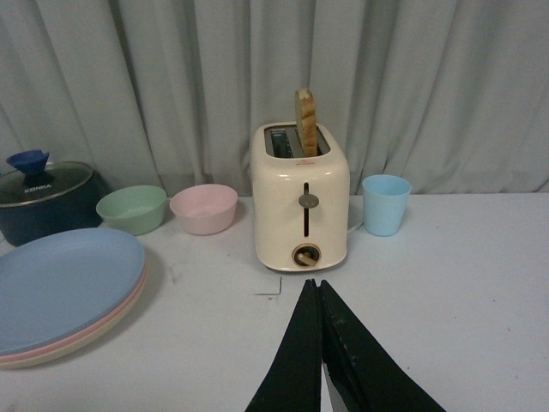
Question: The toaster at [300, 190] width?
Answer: Approximately 12.4 cm.

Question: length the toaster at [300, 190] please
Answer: It measures roughly 20.1 cm.

